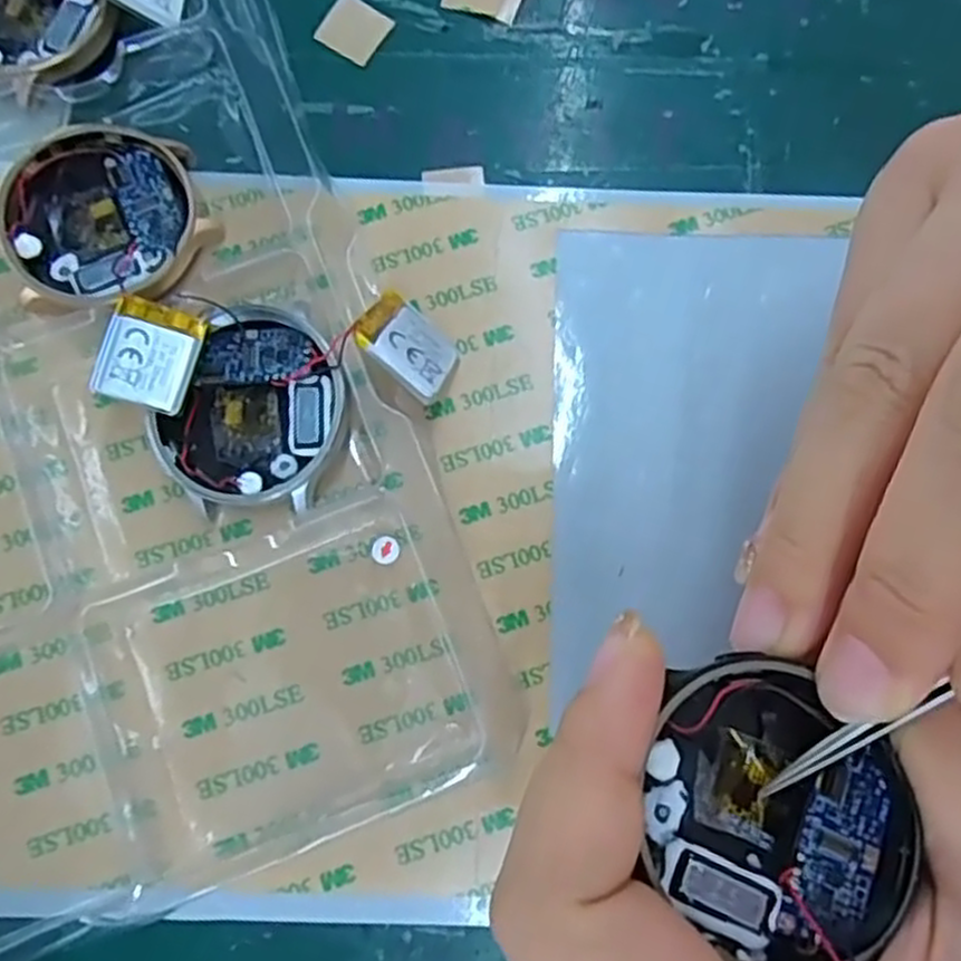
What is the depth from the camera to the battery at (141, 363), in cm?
18.2
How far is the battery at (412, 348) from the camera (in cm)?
18.8
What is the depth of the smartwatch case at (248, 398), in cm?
18.9
